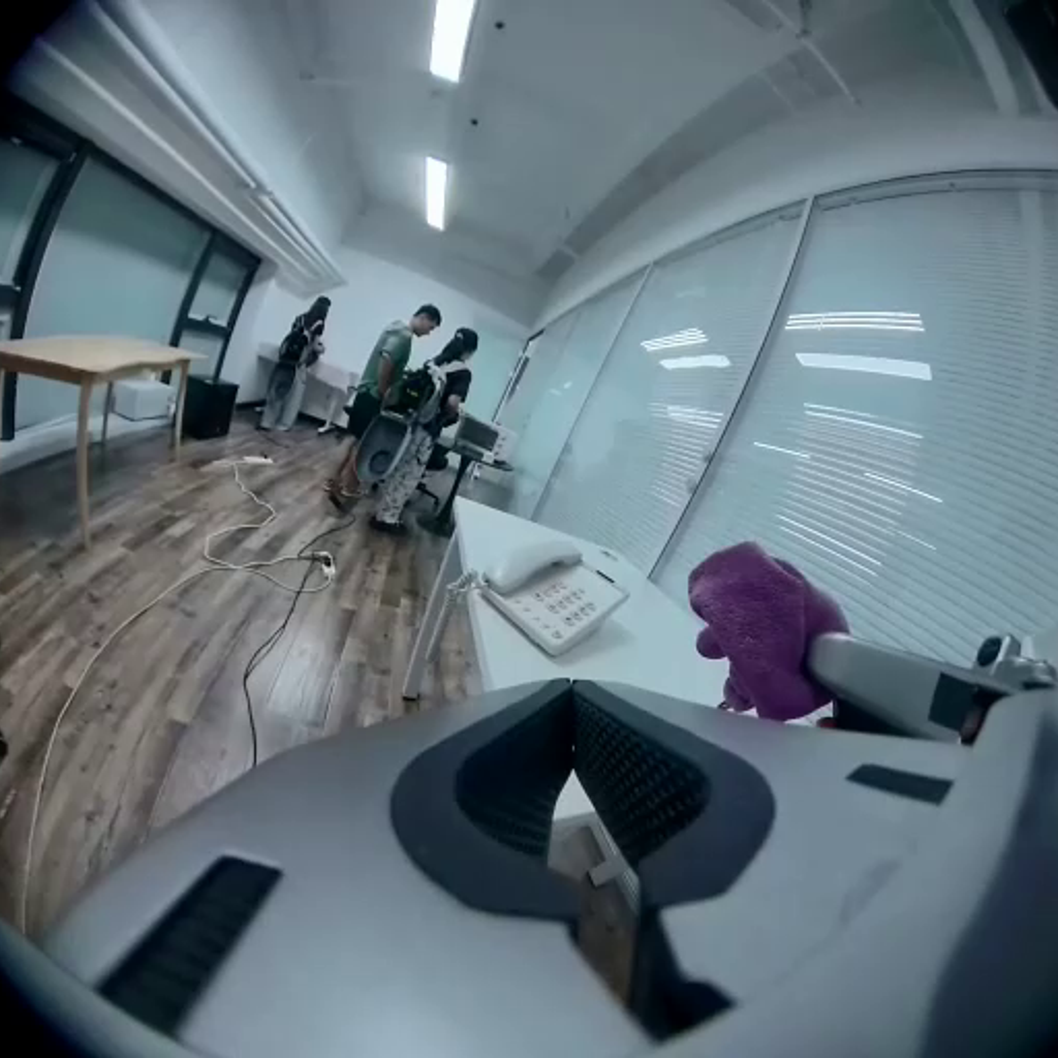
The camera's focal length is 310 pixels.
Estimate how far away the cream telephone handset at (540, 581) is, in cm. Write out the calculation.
Actual size ≈ 16.5 cm
Endpoints: (511, 555), (593, 630)
Apparent size = √((593 − 511)² + (630 − 555)²) = 111 px
Distance from the camera = focal length × actual size / apparent size = 310 × 16.5 / 111 = 46.1 cm
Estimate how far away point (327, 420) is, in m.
3.620
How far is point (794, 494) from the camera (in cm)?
67.2
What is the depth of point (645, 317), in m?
1.552
